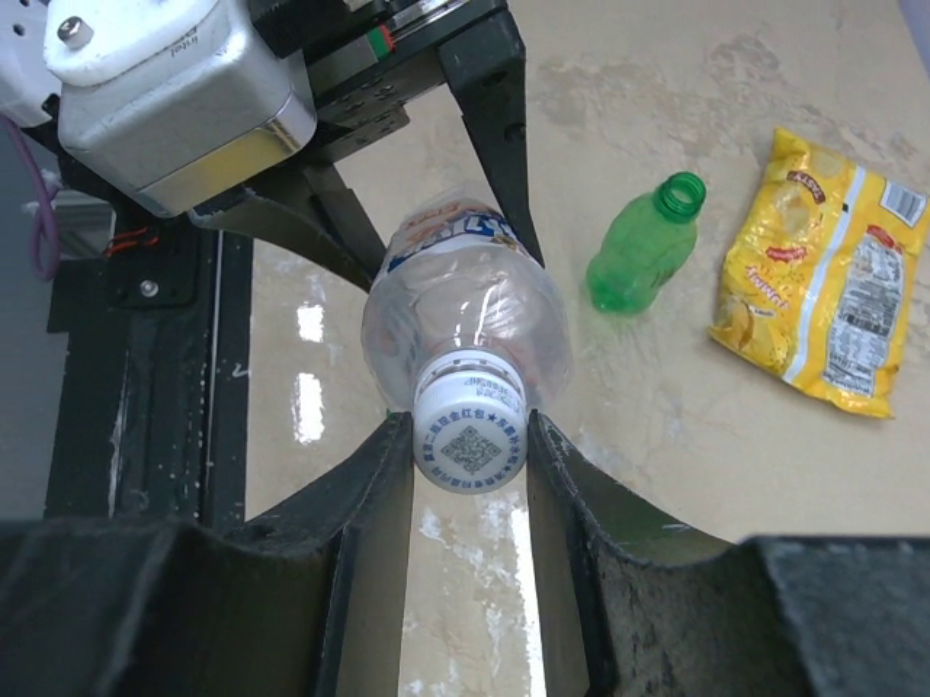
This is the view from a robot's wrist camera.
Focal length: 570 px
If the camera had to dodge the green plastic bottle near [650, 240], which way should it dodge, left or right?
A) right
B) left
B
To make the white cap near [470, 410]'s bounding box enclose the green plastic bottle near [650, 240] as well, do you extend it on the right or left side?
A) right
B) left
A
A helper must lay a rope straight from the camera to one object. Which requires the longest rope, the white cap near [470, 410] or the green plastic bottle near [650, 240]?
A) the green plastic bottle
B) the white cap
A
